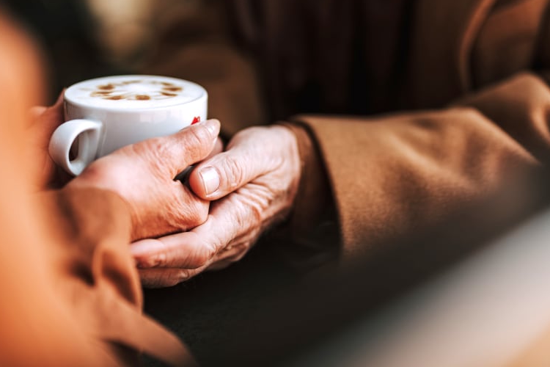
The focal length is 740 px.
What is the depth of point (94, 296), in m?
0.397
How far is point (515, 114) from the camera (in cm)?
63.8
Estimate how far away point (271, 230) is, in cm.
61.5
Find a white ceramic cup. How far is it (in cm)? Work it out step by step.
Location: (123, 114)
Edges: (50, 139), (204, 89)
Span in pixels = sqrt((204 - 50)**2 + (139 - 89)**2) = 162 px
True span ~ 10.9 cm
Depth = focal length * true span / span in pixels = 740 * 10.9 / 162 = 49.8 cm
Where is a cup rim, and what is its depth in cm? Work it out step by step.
Location: (133, 108)
Edges: (63, 97), (207, 91)
Span in pixels = sqrt((207 - 63)**2 + (97 - 91)**2) = 144 px
True span ~ 9.6 cm
Depth = focal length * true span / span in pixels = 740 * 9.6 / 144 = 49.3 cm
